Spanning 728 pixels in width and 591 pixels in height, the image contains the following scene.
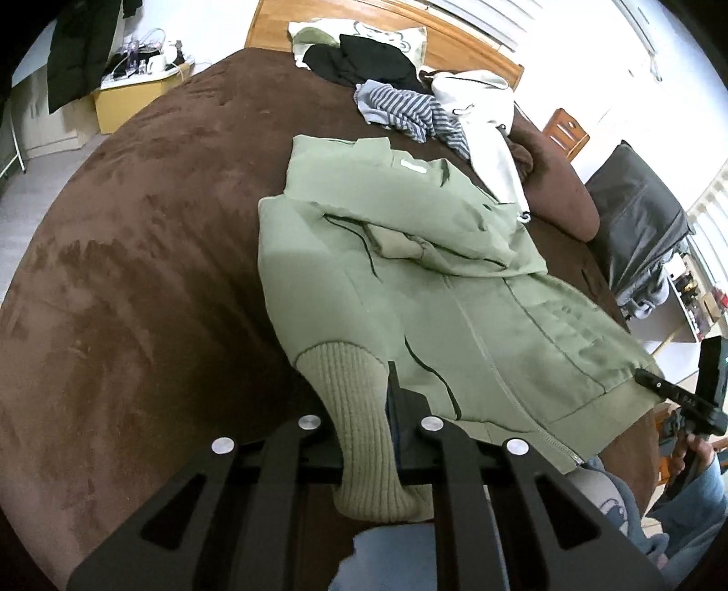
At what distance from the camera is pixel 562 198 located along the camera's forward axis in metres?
0.620

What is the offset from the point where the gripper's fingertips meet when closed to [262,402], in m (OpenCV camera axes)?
(-0.090, 0.054, 0.090)

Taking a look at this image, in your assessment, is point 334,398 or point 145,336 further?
point 145,336

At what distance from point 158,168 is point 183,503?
445 millimetres

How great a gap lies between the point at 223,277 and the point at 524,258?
452mm

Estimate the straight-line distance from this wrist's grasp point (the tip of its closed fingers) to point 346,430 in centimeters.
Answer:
5.4

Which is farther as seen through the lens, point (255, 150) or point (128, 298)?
point (255, 150)

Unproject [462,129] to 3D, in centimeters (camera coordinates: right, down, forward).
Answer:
(30.1, -52.9, 70.9)

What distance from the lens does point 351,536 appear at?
0.569ft

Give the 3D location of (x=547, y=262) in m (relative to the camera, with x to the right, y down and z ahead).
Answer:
(0.442, -0.092, 0.571)

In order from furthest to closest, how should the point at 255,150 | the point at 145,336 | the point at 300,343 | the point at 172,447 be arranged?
the point at 255,150
the point at 145,336
the point at 172,447
the point at 300,343

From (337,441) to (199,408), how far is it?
0.182 metres

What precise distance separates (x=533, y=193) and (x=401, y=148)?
378mm

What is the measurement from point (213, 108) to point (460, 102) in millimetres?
711

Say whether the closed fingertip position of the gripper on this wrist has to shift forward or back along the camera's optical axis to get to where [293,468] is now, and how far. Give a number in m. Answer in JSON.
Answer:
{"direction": "back", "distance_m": 0.070}

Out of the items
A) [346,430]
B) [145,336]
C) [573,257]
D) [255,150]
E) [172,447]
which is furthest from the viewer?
[573,257]

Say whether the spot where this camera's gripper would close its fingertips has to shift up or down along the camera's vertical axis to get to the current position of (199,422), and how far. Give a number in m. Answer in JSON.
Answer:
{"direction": "down", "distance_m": 0.067}

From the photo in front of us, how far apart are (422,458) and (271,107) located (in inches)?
28.13

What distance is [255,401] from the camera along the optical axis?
0.717 feet

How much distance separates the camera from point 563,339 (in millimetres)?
302

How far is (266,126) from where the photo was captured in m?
0.463

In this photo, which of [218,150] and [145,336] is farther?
[218,150]

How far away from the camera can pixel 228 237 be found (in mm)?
295

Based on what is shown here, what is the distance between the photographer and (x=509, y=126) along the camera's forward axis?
0.694 metres

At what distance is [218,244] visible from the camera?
28.6cm

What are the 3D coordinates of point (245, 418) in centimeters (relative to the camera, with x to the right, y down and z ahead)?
(-10.2, 10.0, 20.7)

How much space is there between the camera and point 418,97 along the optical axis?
0.620 meters
